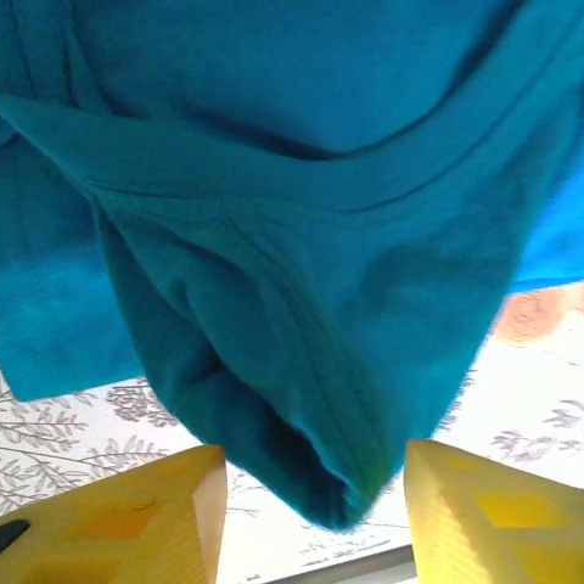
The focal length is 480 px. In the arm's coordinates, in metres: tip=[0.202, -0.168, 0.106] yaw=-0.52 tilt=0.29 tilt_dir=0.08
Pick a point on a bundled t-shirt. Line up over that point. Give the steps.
Bundled t-shirt: pixel (276, 209)
Where the gripper would land: (307, 445)
Offset right in the image ≈ 0.000 m
Offset up in the image ≈ 0.046 m
Image right, in the arm's axes = (cos(yaw), sin(yaw)) = (cos(-0.52), sin(-0.52)) = (0.868, -0.497)
Image up, in the arm's axes = (-sin(yaw), cos(yaw)) = (0.497, 0.868)
Move = offset right × image right + offset up × image up = 0.000 × (0.868, -0.497) + 0.046 × (0.497, 0.868) = (0.023, 0.040) m
Goal = tip + move = (0.202, -0.168) + (0.023, 0.040) = (0.225, -0.128) m
Distance to move = √(0.023² + 0.040²) = 0.046 m
Already lined up (within 0.02 m)? 0.046 ≥ 0.02, so no
